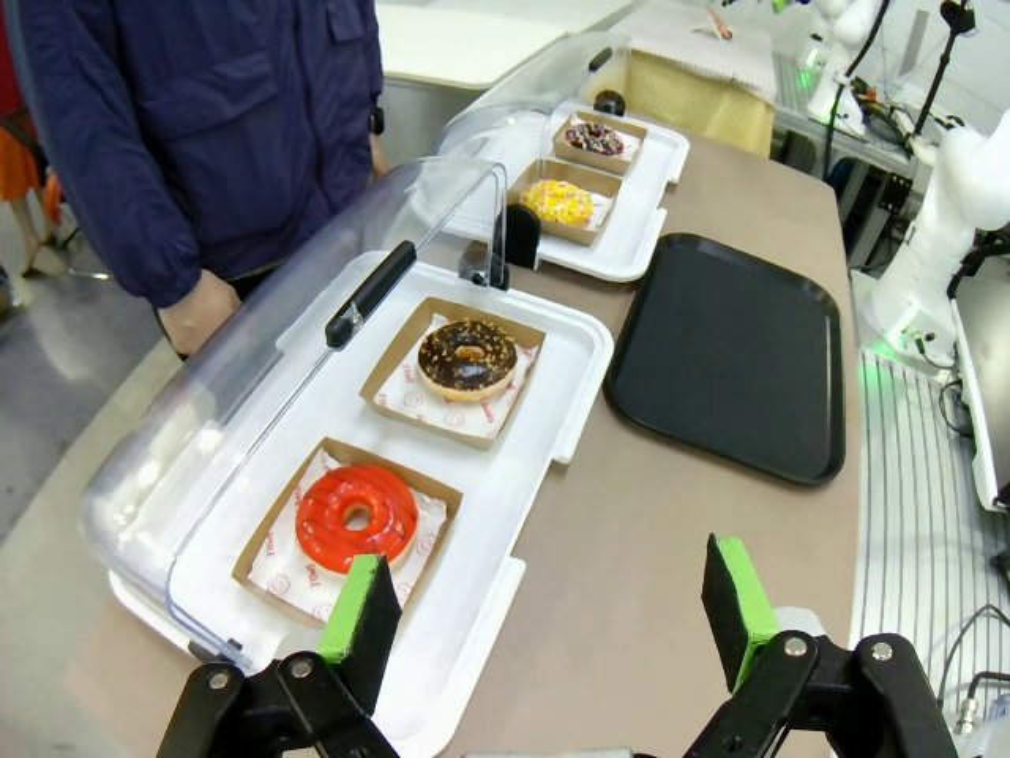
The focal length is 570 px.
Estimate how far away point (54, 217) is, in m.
1.699
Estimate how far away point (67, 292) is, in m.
1.753
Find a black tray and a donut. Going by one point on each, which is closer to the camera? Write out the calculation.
Black tray: at (728, 362), depth ~ 60.2 cm
Donut: at (352, 490), depth ~ 43.0 cm
Depths: 43.0 < 60.2
Answer: donut
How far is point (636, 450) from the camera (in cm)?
52.0
